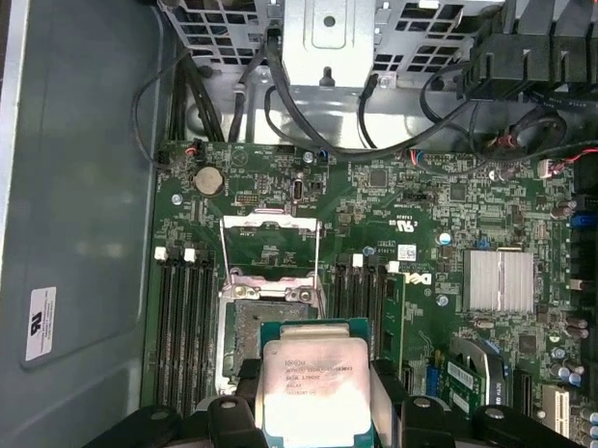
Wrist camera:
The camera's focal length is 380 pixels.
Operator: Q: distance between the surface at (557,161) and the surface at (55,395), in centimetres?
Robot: approx 34 centimetres
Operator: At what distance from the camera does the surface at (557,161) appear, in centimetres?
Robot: Its depth is about 27 centimetres.
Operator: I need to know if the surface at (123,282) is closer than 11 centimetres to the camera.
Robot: no
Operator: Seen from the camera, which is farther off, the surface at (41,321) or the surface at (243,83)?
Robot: The surface at (243,83) is deeper.
